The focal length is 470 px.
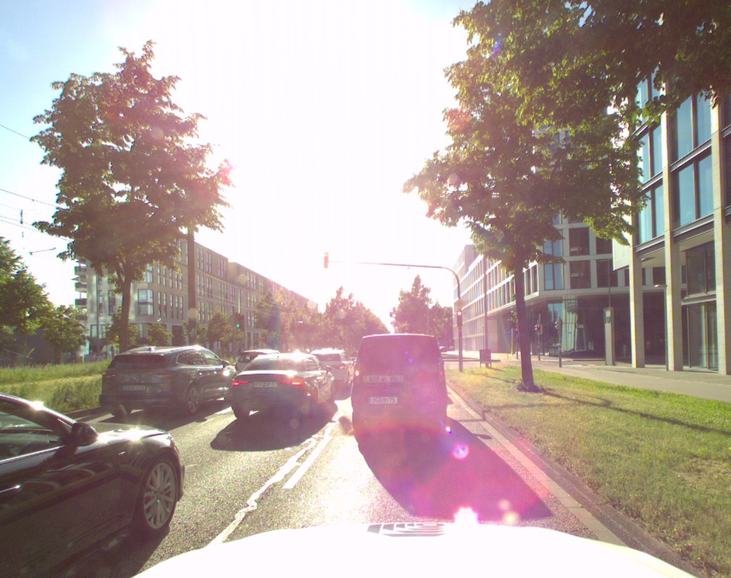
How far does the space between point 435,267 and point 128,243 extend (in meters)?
14.7

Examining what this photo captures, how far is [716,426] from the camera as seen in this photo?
712 cm

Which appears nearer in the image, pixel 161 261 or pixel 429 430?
pixel 429 430

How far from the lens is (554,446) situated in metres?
6.05

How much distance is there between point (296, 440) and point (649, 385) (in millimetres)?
14901

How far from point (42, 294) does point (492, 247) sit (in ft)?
78.8

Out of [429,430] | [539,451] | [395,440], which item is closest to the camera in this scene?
[539,451]

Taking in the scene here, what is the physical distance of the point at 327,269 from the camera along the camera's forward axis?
24.8 meters

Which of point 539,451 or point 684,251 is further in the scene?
point 684,251

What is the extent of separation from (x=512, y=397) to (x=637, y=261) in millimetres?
21676

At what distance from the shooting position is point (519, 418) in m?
8.31

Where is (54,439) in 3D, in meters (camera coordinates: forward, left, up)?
(2.89, 1.85, -0.90)

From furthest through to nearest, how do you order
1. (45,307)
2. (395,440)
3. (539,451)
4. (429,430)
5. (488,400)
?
(45,307), (488,400), (429,430), (395,440), (539,451)

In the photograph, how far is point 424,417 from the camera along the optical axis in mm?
8411

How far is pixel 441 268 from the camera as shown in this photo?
24.4 meters

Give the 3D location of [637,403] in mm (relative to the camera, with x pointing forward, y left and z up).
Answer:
(10199, -6282, -2583)

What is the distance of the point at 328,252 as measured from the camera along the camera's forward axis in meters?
24.8

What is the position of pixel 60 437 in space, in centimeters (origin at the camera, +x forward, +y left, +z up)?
(298, 188, -91)

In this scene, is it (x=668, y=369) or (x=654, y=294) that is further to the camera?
(x=654, y=294)

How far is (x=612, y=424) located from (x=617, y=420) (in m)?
0.44

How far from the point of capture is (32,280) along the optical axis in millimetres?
25950

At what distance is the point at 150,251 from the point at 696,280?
98.4 feet

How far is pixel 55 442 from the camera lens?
3.00m
